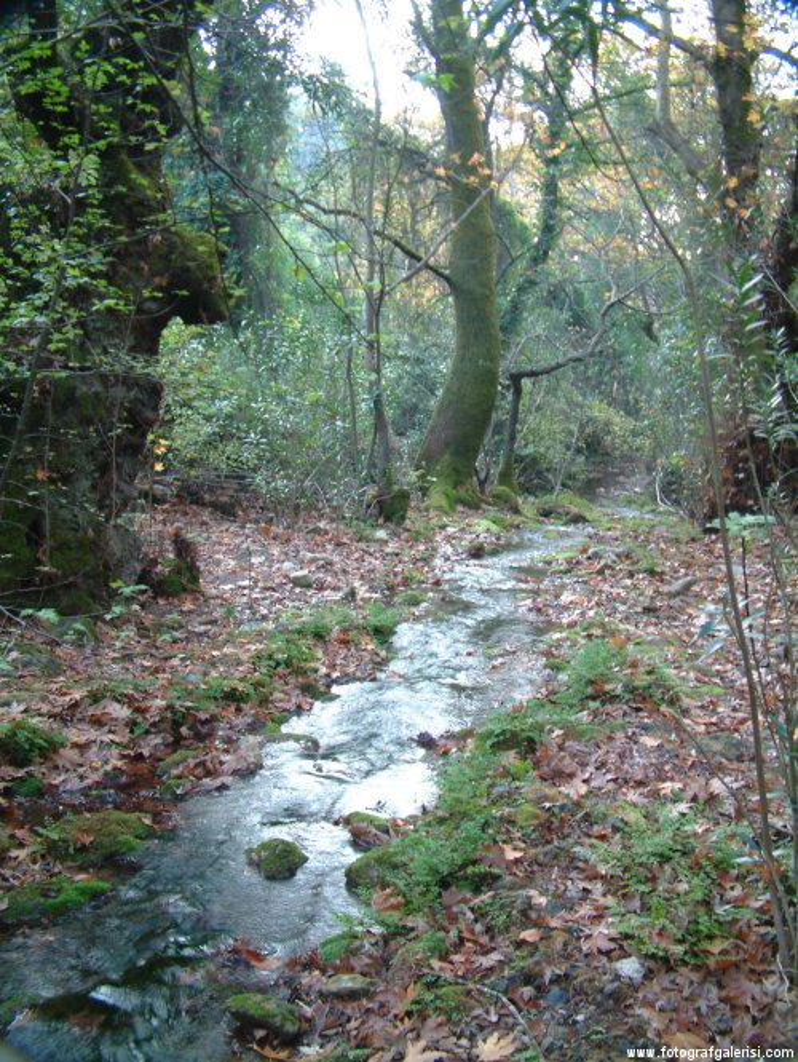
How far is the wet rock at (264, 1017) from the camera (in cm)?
319.7
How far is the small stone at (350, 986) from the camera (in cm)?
333.8
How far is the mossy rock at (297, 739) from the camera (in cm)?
599.2
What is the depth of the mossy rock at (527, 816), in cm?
428.1
